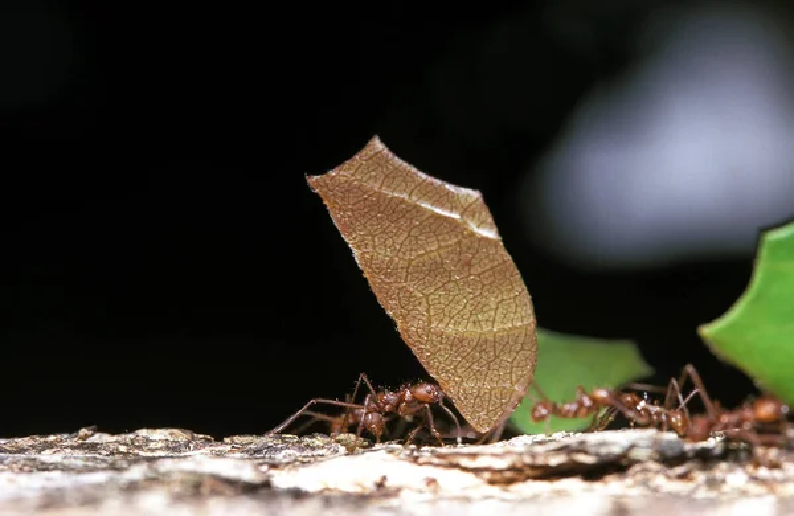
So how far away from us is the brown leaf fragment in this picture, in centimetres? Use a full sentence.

From the viewpoint of this photo, the brown leaf fragment is 7.7 centimeters away.

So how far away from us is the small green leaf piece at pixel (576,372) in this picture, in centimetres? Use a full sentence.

From the viewpoint of this photo, the small green leaf piece at pixel (576,372) is 8.7 centimeters away.

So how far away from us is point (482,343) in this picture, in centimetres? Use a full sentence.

From the viewpoint of this photo, point (482,343) is 7.7 centimeters away.

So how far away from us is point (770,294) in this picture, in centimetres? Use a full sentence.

From the viewpoint of this photo, point (770,294) is 6.7 centimeters away.

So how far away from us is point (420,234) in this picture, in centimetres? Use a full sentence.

From the viewpoint of this photo, point (420,234) is 7.6 centimeters away.

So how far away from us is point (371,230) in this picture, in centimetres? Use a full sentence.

From the viewpoint of this photo, point (371,230) is 7.7 centimeters away.

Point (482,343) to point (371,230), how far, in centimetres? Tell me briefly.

Point (482,343) and point (371,230) are 0.9 centimeters apart.

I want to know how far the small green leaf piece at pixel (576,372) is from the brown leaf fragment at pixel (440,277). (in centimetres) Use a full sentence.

The brown leaf fragment at pixel (440,277) lies at a distance from the small green leaf piece at pixel (576,372) of about 1.5 centimeters.

